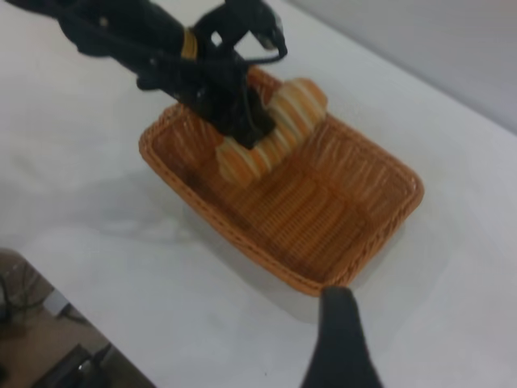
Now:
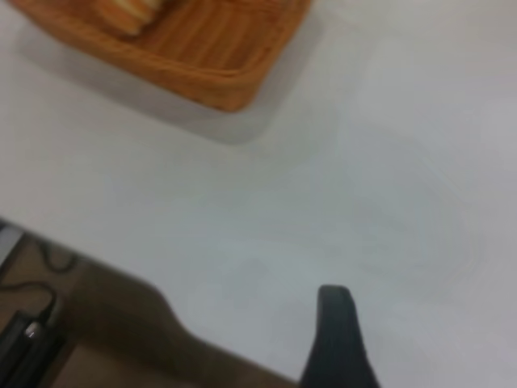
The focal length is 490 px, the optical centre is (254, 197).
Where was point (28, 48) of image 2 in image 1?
[159, 189]
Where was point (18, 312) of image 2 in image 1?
[78, 345]
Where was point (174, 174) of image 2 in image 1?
[247, 336]
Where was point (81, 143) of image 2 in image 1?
[180, 287]
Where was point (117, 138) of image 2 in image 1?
[209, 290]
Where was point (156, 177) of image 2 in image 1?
[232, 335]
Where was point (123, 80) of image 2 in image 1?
[226, 237]
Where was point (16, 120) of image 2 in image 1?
[135, 252]
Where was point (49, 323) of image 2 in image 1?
[101, 365]
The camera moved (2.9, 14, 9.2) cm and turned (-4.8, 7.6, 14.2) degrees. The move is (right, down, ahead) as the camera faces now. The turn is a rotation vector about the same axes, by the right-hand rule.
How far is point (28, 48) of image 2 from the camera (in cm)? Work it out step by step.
Same point in image 1: (159, 189)
Lens distortion: small
Corrected for the turn = (159, 189) rotated by (4.8, -7.6, -14.2) degrees = (85, 180)
Shift in y = 180 - 48 = 132 px
Pixels from centre = 180 - 197 = -17 px
Depth = (focal length * move down - pixels from centre * move ahead) / shift = (490 * 14 - (-17) * 9.2) / 132 = (6860 - (-156.4)) / 132 = 7016.4 / 132 = 53.2 cm
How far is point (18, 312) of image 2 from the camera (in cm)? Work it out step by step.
Same point in image 1: (78, 345)
Lens distortion: small
Corrected for the turn = (78, 345) rotated by (4.8, -7.6, -14.2) degrees = (46, 356)
Shift in y = 356 - 312 = 44 px
Pixels from centre = 356 - 197 = 159 px
Depth = (focal length * move down - pixels from centre * move ahead) / shift = (490 * 14 - 159 * 9.2) / 44 = (6860 - 1462.8) / 44 = 5397.2 / 44 = 122.7 cm
